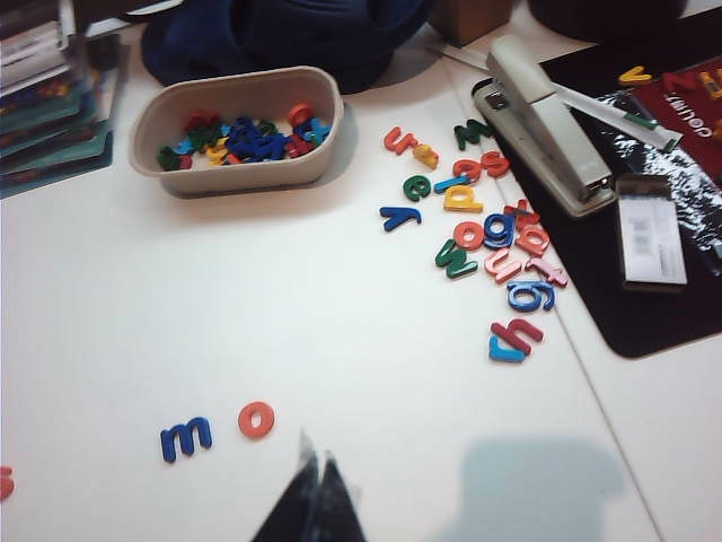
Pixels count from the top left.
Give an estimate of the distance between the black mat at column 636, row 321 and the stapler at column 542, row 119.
Approximately 16.2 centimeters.
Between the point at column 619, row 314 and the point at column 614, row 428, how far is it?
Approximately 7.7 centimeters.
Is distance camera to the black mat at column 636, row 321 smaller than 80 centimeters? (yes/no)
Yes.
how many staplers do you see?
There is one stapler.
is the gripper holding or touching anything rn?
Nothing that I can see
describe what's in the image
Colorful plastic letters are scattered on a white table and piled in a beige tub, with a stapler and a small box on a black mat at the right.
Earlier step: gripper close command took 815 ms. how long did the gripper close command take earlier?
815 ms
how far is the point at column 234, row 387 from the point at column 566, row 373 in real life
Approximately 23.3 centimeters.
